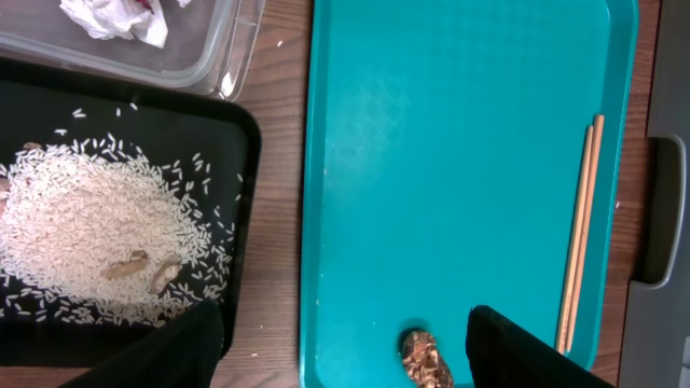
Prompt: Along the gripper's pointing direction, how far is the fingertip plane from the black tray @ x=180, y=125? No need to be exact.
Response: 183 mm

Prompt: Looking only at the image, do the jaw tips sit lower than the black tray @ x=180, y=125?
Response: yes

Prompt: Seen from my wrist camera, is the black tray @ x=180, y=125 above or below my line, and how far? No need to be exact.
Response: up by 5 mm

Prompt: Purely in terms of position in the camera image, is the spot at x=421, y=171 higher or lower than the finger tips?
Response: higher

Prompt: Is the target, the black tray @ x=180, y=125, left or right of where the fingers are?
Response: left

